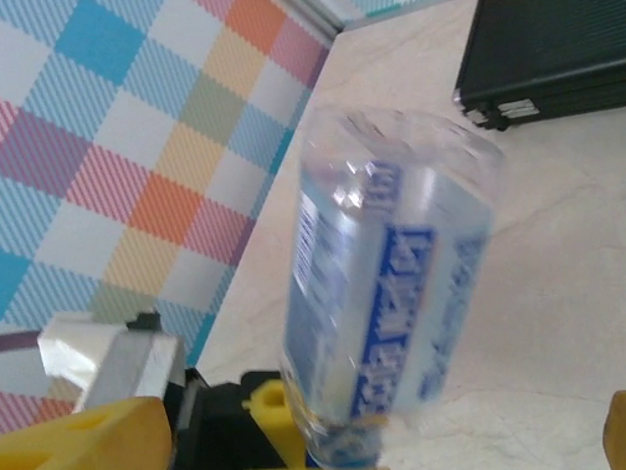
After going 3cm forward, am I still short of the bottle? Write 1 for yes and 0 for no.
Answer:
1
